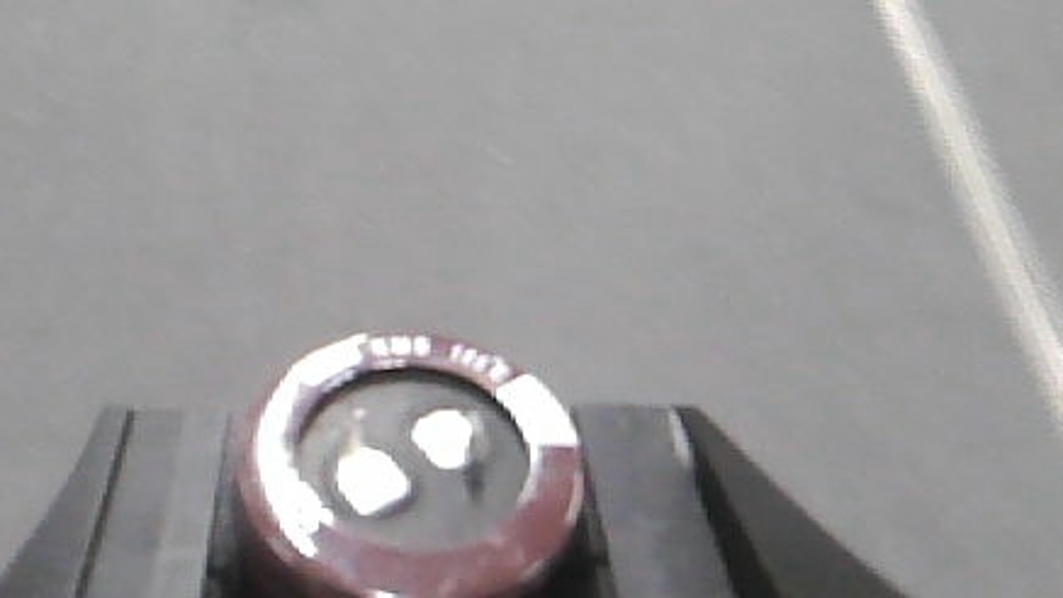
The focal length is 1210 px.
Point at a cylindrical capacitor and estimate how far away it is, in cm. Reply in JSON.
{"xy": [412, 465], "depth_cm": 10.4}
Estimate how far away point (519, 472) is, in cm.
10.3
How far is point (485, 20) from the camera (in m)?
0.729
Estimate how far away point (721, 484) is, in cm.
9.9
